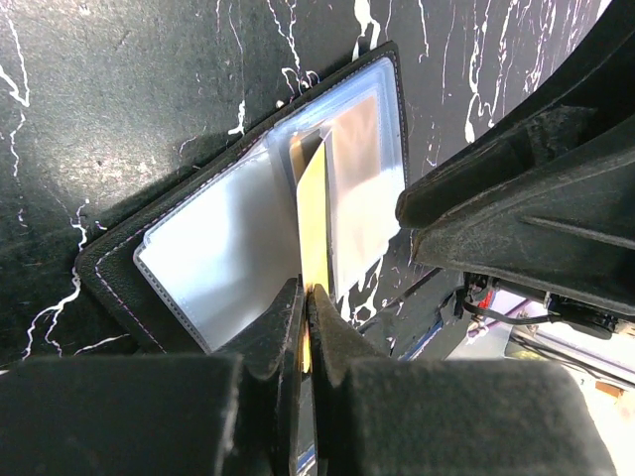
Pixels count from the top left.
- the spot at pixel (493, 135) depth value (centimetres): 14.5
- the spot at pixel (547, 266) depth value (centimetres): 13.4
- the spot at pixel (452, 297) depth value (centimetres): 38.1
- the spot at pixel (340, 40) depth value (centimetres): 15.9
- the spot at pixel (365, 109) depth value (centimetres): 17.4
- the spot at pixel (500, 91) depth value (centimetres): 31.5
